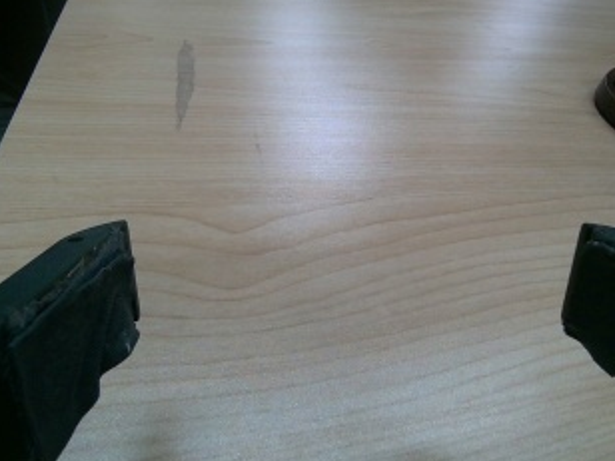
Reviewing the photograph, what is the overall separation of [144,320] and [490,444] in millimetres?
105

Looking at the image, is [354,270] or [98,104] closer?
[354,270]

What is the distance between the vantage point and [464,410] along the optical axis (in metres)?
0.124

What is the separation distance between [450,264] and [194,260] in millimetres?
93

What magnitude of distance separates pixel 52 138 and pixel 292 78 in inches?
4.96

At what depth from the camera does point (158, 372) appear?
121mm

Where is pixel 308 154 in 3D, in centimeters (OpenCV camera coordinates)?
(0.0, -3.5, 19.8)

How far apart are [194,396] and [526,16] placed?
40.5 cm

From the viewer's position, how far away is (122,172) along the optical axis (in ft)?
0.573

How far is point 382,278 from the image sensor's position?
0.154 m

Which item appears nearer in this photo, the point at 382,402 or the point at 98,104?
the point at 382,402

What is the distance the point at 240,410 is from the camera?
11.6 cm

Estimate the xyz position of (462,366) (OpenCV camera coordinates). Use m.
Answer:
(0.048, 0.042, 0.134)

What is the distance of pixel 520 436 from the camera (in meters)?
0.121

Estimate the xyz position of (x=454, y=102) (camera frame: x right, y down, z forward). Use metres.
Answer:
(0.084, -0.073, 0.249)

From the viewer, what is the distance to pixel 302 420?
11.6 centimetres

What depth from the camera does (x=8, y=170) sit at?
0.551ft

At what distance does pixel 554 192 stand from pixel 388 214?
0.086 metres

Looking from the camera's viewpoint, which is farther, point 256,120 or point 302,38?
point 302,38

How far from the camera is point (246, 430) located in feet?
0.370

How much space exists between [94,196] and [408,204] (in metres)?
0.125

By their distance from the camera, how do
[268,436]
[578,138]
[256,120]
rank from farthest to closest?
[578,138] → [256,120] → [268,436]

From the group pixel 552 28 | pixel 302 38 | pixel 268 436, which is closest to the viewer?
pixel 268 436
